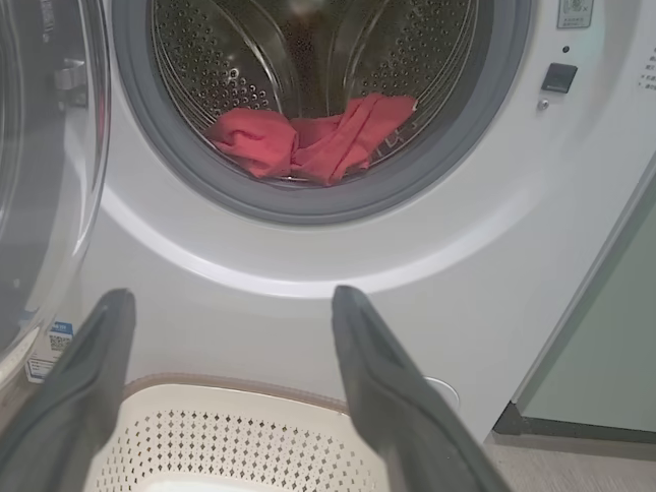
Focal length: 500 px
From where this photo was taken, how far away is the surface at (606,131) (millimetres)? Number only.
474
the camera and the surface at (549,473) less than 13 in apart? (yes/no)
no
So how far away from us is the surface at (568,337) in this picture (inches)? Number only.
24.6
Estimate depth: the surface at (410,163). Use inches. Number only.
19.8
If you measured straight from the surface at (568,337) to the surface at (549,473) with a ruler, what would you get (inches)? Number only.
9.8
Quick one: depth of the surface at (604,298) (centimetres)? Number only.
59.0
